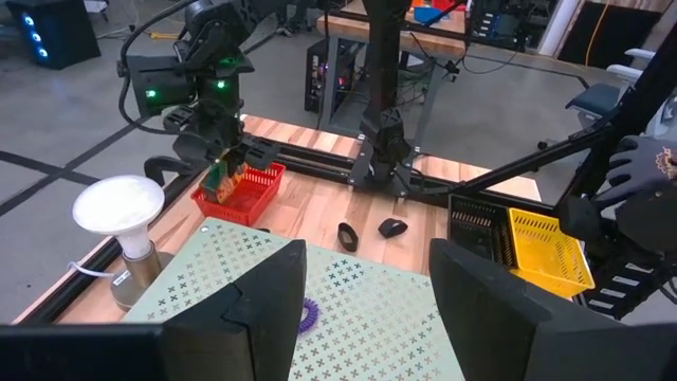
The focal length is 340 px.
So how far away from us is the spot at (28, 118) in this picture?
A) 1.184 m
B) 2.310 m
B) 2.310 m
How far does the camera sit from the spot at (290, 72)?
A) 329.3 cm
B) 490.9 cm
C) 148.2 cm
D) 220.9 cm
A) 329.3 cm
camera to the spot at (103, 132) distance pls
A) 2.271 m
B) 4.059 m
A) 2.271 m
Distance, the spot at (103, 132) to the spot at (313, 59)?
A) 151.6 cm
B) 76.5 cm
A) 151.6 cm
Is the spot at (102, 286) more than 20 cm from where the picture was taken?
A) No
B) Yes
B) Yes
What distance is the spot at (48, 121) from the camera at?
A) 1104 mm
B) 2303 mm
B) 2303 mm
